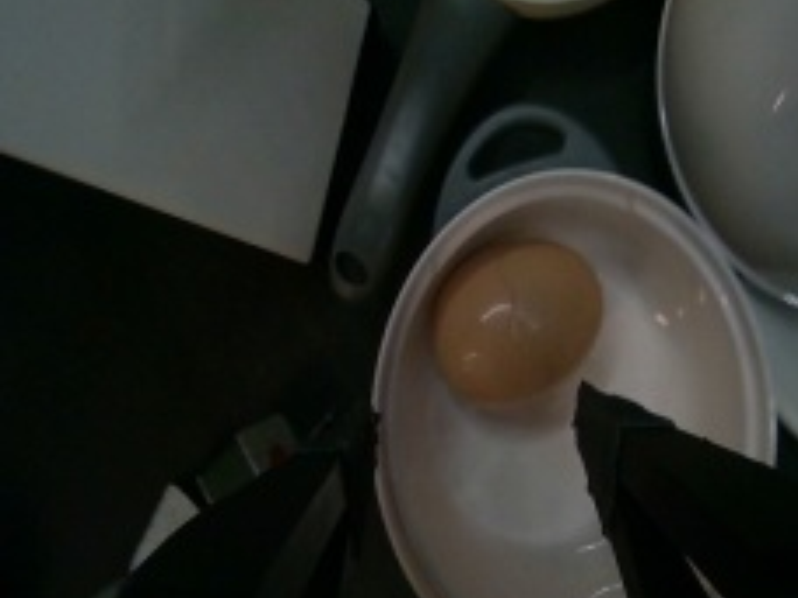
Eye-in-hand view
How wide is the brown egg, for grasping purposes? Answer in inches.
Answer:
2.2 inches
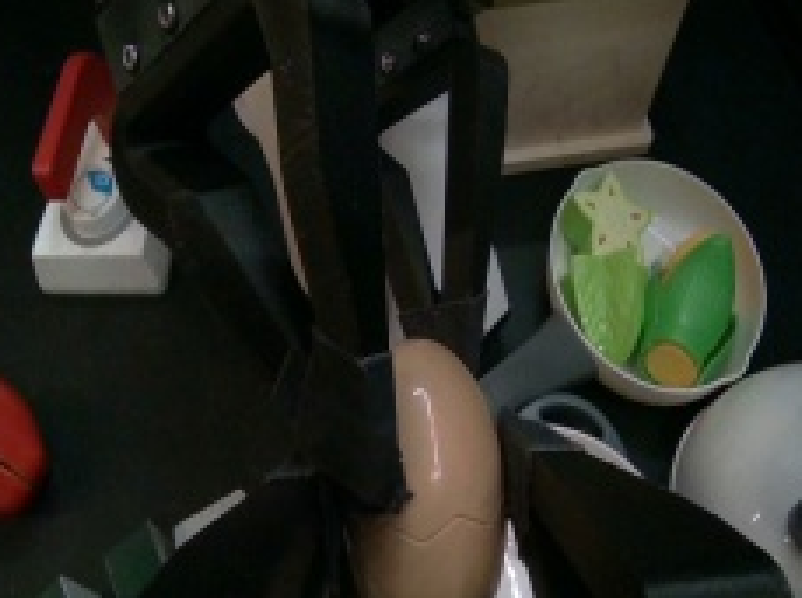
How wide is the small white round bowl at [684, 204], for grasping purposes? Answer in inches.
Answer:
4.5 inches
